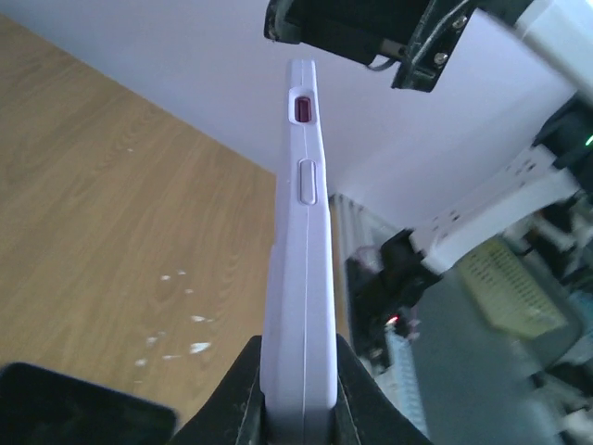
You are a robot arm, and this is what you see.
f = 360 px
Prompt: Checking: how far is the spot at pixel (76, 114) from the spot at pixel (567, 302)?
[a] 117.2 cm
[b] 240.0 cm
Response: [a] 117.2 cm

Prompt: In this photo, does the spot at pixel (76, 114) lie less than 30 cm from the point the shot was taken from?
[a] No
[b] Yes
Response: [a] No

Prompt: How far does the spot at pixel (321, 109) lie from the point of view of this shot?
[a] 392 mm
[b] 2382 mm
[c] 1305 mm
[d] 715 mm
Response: [d] 715 mm

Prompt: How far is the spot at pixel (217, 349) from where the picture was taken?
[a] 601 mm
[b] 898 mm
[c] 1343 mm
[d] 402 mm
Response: [d] 402 mm

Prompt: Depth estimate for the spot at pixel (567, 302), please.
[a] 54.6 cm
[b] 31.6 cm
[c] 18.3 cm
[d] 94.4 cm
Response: [d] 94.4 cm

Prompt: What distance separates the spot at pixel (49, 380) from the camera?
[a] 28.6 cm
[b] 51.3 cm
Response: [a] 28.6 cm

